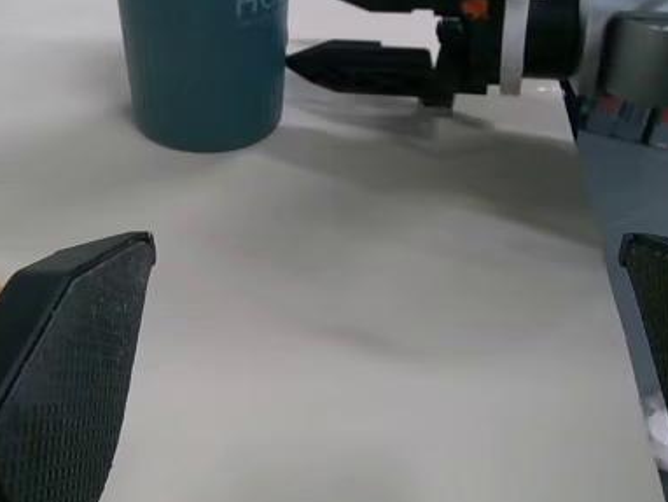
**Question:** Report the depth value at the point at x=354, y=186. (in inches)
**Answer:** Approximately 12.5in.

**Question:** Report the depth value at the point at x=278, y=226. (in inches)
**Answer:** Approximately 11.4in.

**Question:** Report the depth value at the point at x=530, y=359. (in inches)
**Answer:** Approximately 9.6in.

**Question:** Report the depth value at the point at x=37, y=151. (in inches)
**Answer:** Approximately 12.5in.

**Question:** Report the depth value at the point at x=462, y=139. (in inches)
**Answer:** Approximately 14.1in.

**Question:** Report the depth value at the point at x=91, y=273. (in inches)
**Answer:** Approximately 3.1in.

